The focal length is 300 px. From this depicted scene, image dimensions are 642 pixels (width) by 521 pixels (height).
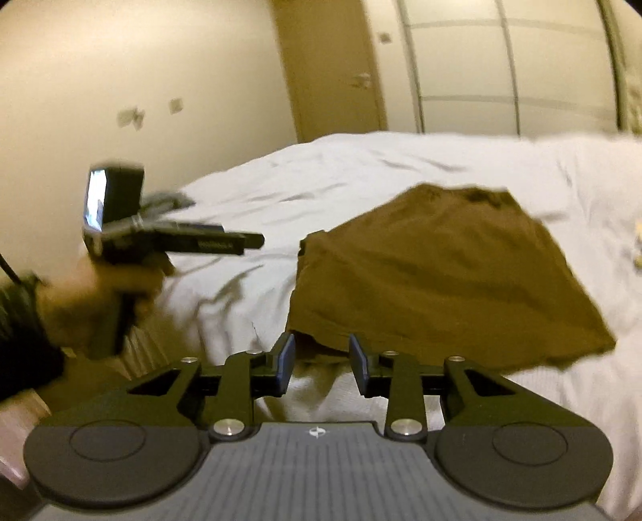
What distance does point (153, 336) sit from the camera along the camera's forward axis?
0.942 feet

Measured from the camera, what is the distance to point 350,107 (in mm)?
2239

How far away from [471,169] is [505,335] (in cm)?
60.0

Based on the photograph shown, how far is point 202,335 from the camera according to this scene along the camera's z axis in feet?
0.852

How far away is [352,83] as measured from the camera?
210.8 cm

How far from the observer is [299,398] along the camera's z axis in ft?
0.614

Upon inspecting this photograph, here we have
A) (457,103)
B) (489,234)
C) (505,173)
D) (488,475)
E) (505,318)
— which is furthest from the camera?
(457,103)

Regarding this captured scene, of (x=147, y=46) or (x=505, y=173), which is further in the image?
(x=147, y=46)

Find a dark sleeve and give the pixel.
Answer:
(20, 333)

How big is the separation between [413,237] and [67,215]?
171.2cm

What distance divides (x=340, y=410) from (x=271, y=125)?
266.0 centimetres

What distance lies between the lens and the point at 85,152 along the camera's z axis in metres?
1.179

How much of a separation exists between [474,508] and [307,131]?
2.927 meters

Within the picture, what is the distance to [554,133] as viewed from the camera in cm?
146.4

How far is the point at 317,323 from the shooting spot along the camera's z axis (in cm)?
19.9

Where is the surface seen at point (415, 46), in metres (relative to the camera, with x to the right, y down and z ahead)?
(0.745, -1.821, 1.771)

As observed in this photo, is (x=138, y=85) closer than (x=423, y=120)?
Yes

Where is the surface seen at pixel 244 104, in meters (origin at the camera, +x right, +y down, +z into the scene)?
(-0.625, -1.385, 2.087)
